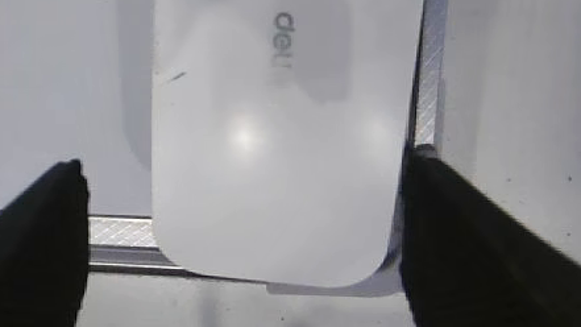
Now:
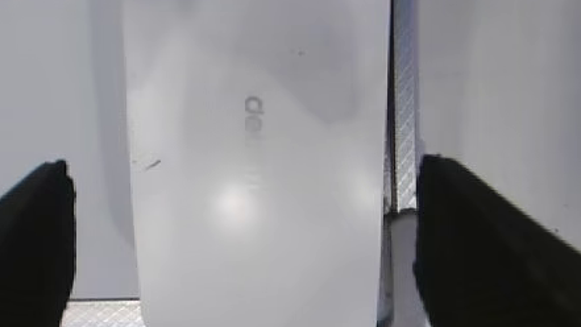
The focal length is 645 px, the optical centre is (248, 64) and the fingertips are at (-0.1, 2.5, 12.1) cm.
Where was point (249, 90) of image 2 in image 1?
[280, 9]
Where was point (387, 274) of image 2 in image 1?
[401, 210]
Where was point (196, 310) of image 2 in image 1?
[209, 228]
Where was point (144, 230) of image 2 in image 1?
[163, 145]
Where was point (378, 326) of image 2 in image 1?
[387, 257]
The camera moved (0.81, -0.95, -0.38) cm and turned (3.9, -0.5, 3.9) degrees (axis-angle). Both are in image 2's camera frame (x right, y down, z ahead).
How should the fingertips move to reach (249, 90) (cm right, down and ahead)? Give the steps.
Same point in image 1: (280, 9)
Lens distortion: small
Corrected for the turn = (280, 9) rotated by (-3.9, 0.5, -3.9) degrees = (283, 51)
Shift in y = 51 - 90 = -39 px
Pixels from centre = 51 - 64 = -13 px
Depth = (focal length * move down - pixels from centre * move ahead) / shift = (645 * (-0.95) - (-13) * (-0.38)) / (-39) = (-612.75 - 4.94) / (-39) = -617.69 / (-39) = 15.8 cm
Right of the camera = (x - centre x) * depth / focal length = (249 - 248) * 15.8 / 645 = 0.0 cm
Down from the camera = (y - centre y) * depth / focal length = (90 - 64) * 15.8 / 645 = 0.6 cm
From the fingertips = (right, down, depth) - fingertips = (0.0, 0.6, 15.8) - (-0.1, 2.5, 12.1) = (0.1, -1.9, 3.7) cm
Would the fingertips close on that exact spot? no
